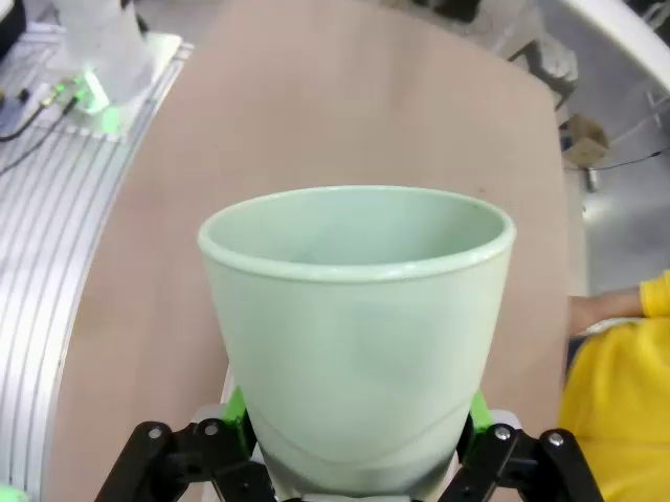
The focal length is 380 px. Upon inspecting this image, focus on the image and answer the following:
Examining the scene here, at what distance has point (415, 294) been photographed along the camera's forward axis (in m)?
0.060

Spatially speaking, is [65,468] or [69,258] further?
[69,258]

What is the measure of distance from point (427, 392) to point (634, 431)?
0.466 m

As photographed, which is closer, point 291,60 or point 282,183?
point 282,183

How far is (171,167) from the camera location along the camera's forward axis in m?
0.387

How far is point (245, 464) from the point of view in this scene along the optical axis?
0.083m

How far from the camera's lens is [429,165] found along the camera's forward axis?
466 mm

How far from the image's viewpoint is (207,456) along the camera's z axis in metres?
0.089

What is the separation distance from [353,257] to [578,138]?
6.801 feet

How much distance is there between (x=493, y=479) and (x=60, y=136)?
698mm

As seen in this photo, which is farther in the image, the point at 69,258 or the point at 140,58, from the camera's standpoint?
the point at 140,58

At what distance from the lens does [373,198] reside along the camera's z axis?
0.128 meters

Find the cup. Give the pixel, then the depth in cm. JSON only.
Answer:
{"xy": [356, 303], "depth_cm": 6.0}

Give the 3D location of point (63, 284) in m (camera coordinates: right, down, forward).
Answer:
(-0.388, 0.035, 0.440)

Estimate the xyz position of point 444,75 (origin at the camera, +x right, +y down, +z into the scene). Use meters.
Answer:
(0.169, -0.288, 0.527)

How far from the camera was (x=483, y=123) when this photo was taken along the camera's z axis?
51.4cm

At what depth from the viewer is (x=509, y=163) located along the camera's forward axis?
0.503 meters

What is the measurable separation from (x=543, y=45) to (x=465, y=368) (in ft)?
6.157
